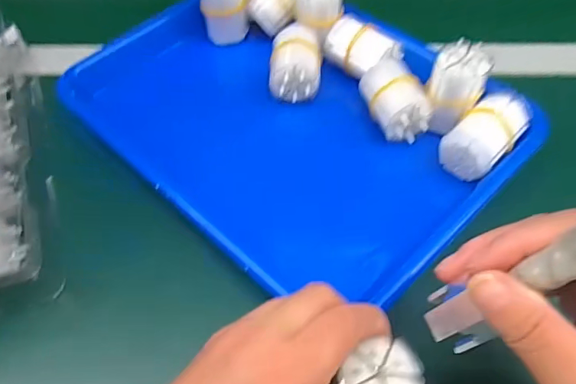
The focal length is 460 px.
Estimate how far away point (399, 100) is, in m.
0.342
